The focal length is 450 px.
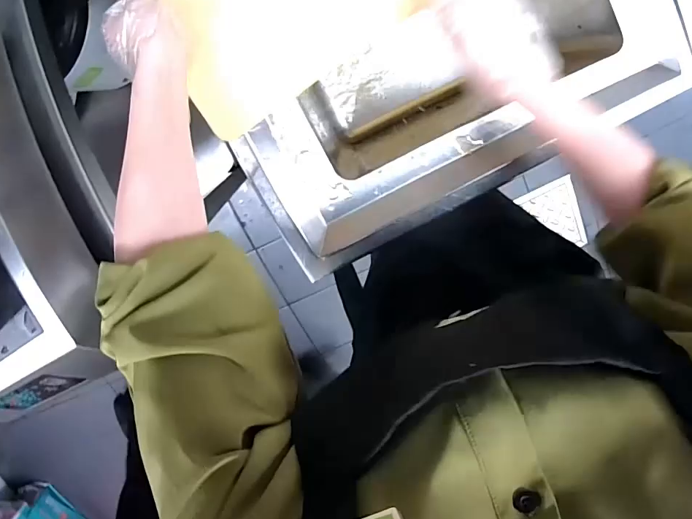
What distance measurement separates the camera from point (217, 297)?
27.3 centimetres

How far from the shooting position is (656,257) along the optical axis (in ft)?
0.836

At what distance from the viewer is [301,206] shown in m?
0.446

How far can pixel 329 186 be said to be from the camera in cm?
44.5

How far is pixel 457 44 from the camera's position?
318 mm

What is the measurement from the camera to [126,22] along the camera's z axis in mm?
300

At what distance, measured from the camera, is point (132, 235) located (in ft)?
0.880

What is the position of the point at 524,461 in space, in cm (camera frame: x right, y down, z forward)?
(7.8, 9.8, 18.5)

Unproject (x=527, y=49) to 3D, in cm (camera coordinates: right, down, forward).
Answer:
(14.0, -16.8, 31.0)

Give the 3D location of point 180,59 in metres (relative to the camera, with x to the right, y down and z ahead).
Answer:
(-0.141, -0.153, 0.322)

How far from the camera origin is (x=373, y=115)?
68.7cm

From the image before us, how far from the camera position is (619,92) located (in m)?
0.382
